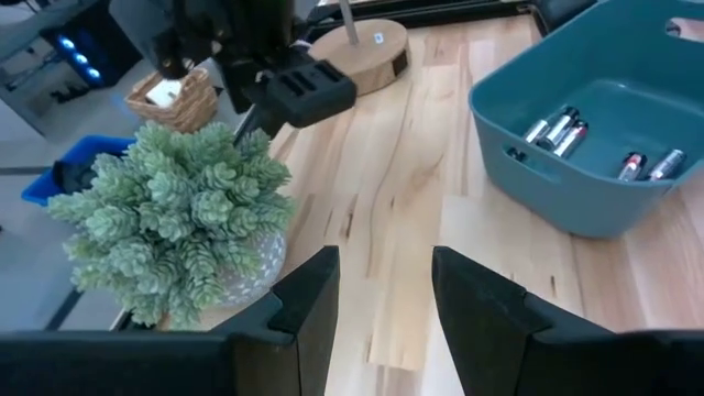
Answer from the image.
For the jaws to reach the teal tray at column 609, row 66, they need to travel 23.0 cm to the right, 6.2 cm up and 26.2 cm forward.
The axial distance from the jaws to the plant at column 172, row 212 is 9.1 cm.
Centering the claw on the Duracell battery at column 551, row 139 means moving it 16.0 cm to the right and 0.1 cm up.
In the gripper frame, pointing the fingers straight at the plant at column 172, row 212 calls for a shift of 11.5 cm to the left and 2.0 cm down.
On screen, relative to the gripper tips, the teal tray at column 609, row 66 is higher.
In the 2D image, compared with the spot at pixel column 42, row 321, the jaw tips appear higher.
